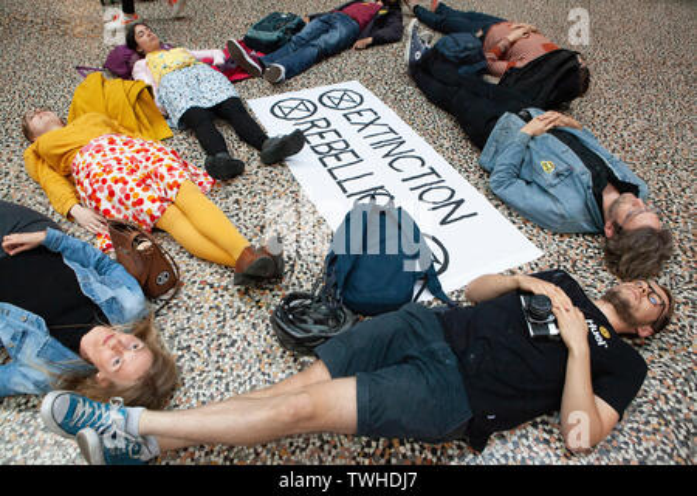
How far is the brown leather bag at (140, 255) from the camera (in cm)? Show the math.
Edges: (109, 219), (172, 296)
Real size ≈ 35.6 cm
Apparent size = sqrt((172 - 109)^2 + (296 - 219)^2) = 99 px
Focal length ≈ 420 px
Depth = focal length * real size / apparent size = 420 * 35.6 / 99 = 151.0 cm
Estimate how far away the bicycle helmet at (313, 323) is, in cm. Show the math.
Edges: (279, 343), (337, 300)
Real size ≈ 25.0 cm
Apparent size = sqrt((337 - 279)^2 + (343 - 300)^2) = 72 px
Depth = focal length * real size / apparent size = 420 * 25.0 / 72 = 145.8 cm
